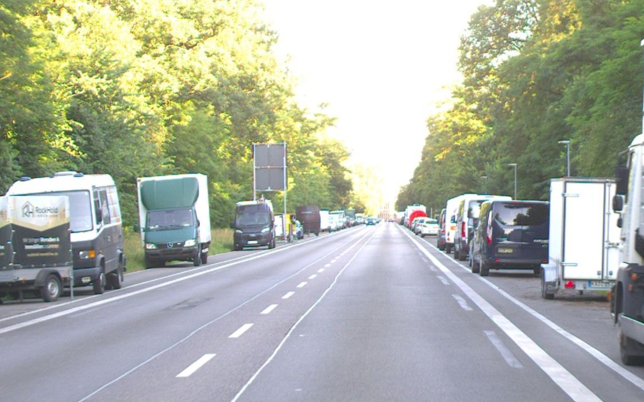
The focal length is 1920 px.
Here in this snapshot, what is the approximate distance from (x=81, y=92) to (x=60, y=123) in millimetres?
3171

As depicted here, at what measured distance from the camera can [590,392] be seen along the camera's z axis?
55.8ft

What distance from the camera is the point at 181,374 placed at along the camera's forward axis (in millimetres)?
19082

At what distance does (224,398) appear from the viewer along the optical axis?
53.1 ft

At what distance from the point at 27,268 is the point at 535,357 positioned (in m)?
19.0

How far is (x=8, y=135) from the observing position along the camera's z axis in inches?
2699

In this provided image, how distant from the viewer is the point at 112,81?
71741mm

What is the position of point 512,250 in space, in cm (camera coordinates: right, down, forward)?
(492, 127, 4924)

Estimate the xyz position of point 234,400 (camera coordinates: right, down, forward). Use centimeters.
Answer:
(-74, 167, 1621)

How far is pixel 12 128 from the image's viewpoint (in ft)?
223

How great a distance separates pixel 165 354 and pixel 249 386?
4.51 meters

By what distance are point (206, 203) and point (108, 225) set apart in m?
25.9

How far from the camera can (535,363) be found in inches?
796

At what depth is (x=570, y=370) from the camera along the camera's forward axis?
19.4 m

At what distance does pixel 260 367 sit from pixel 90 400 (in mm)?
3449

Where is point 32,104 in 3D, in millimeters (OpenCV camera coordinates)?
(-9944, -3304, 66404)

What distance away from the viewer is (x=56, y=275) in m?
38.8
